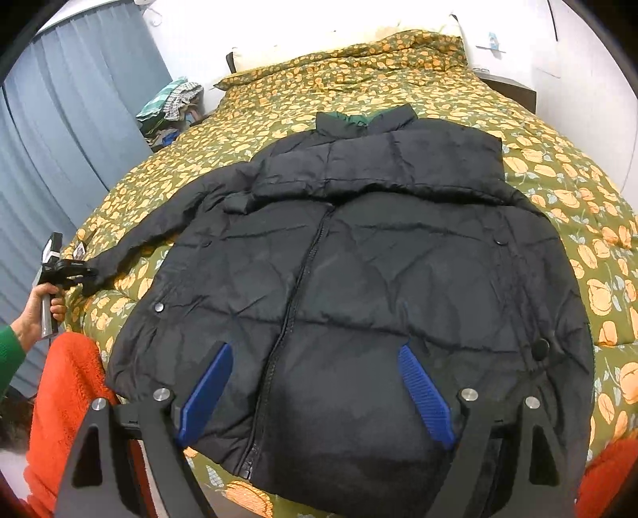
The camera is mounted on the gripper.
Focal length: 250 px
The camera sees the surface at [260, 97] at a depth of 118 centimetres.
The distance from the camera to the surface at [113, 204] comes out to 75 centimetres.
Straight-line distance, the surface at [260, 97] to the surface at [241, 286]: 149 centimetres.
The image puts the surface at [438, 456] at a depth of 10 centimetres.
Between the surface at [186, 159] and the surface at [241, 286], the object deeper in the scene is the surface at [186, 159].
From the camera's viewpoint, the farther of the surface at [403, 203] and the surface at [473, 142] is the surface at [473, 142].
